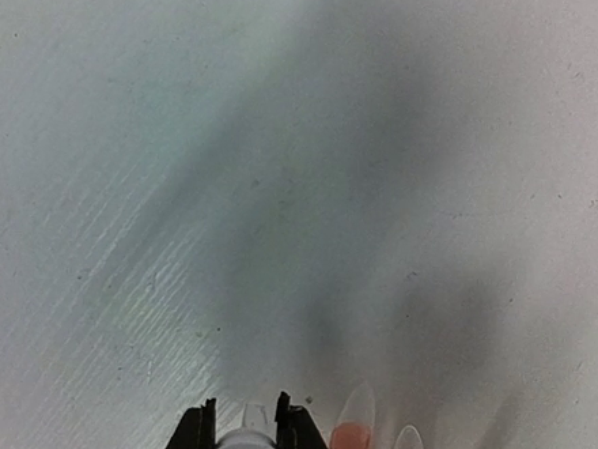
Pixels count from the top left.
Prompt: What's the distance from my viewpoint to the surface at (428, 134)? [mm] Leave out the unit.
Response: 142

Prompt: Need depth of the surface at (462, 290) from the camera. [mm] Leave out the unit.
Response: 143

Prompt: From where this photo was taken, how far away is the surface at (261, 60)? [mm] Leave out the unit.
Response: 143

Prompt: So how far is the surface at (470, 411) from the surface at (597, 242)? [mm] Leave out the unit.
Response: 71

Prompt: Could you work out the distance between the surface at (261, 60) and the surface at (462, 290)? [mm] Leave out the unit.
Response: 97

